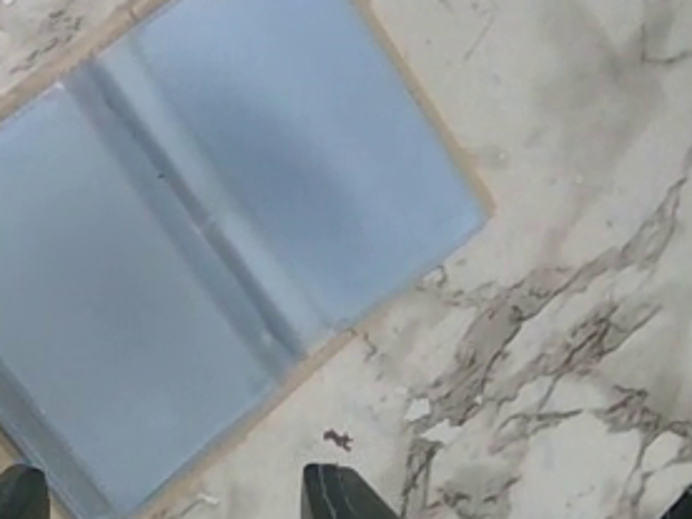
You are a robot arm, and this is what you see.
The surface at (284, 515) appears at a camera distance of 0.291 m.
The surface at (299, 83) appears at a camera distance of 0.289 m.
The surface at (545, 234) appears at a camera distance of 0.334 m.
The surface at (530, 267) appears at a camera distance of 0.331 m.
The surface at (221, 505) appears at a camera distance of 0.282 m.
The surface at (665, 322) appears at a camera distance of 0.354 m.
